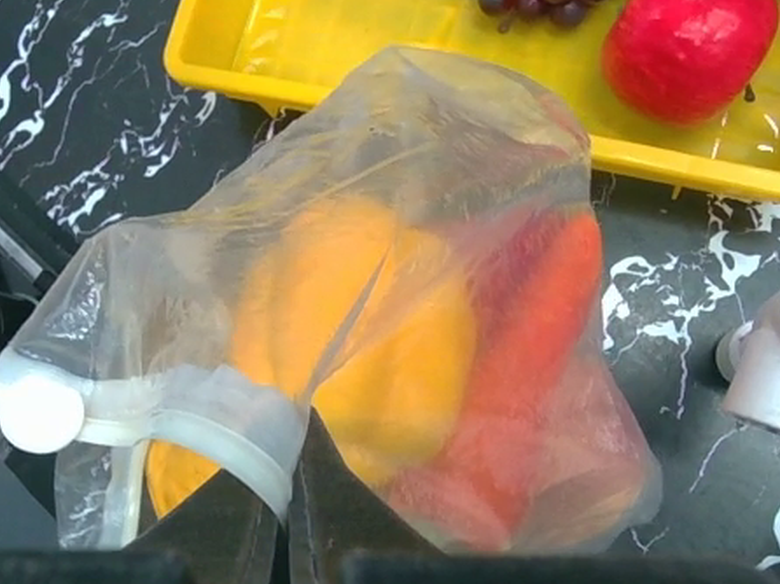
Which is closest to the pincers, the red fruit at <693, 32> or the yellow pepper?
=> The yellow pepper is the nearer one.
